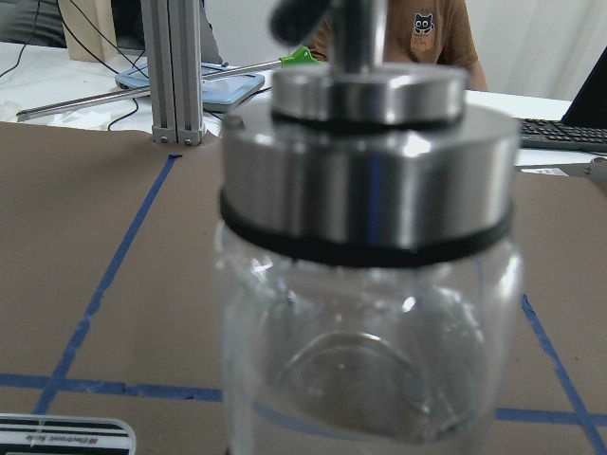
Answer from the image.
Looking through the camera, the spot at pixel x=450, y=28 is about 147.8 cm away.
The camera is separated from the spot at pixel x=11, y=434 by 26.0 cm.
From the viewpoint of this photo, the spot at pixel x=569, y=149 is 97.7 cm away.
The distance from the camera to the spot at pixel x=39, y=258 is 41.5 cm.
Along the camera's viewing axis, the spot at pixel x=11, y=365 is 32.1 cm out.
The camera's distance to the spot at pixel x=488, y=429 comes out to 31.7 cm.
